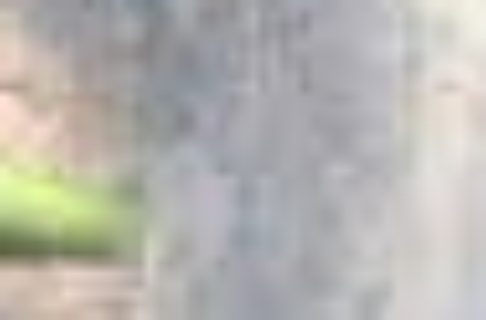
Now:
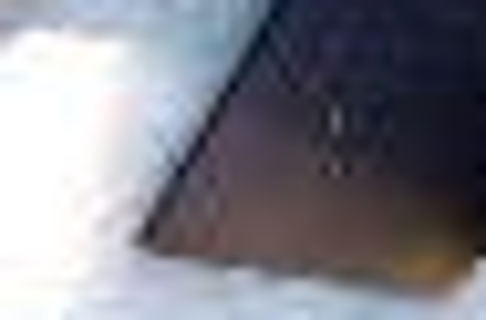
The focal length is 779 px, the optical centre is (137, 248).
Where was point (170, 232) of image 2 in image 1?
out of view
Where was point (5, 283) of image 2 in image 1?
out of view
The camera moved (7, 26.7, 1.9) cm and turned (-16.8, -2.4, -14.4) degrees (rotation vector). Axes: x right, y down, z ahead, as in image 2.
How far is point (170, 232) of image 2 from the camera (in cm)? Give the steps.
Same point in image 1: out of view, so can't triangulate
Depth ~ 42.4 cm
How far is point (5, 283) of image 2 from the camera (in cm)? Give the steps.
Same point in image 1: out of view, so can't triangulate
Depth ~ 40.6 cm
